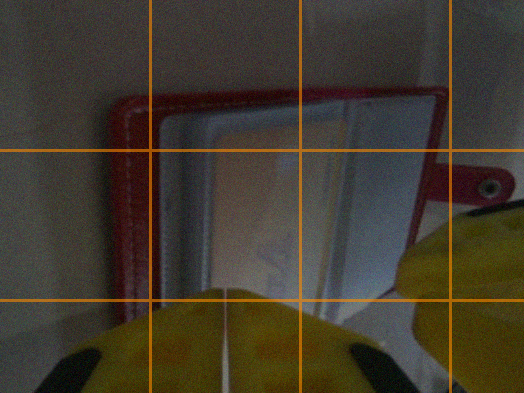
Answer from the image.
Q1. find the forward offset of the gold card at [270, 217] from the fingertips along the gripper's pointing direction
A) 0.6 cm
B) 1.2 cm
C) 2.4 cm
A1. C

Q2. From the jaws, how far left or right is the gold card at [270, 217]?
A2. right: 1.3 cm

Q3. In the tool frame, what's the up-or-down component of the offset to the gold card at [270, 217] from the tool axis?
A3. up: 1.1 cm

